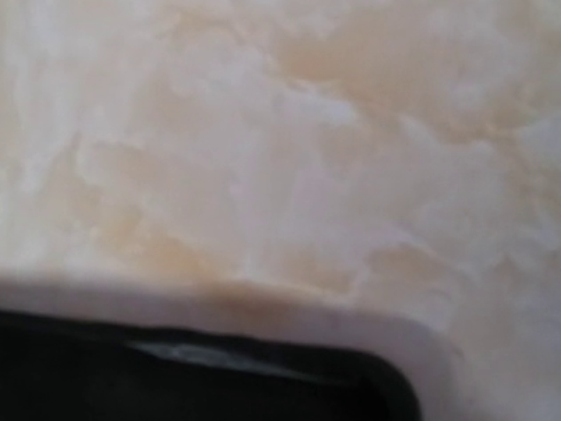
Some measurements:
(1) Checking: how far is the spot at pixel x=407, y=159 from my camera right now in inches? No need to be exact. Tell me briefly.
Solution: Depth: 5 inches.
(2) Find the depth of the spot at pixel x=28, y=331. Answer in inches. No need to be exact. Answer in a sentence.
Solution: Its depth is about 6 inches.
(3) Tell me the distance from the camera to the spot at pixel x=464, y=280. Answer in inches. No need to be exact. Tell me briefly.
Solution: 5 inches or so.
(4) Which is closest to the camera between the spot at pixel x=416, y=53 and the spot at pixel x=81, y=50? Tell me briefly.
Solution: The spot at pixel x=416, y=53, I think.
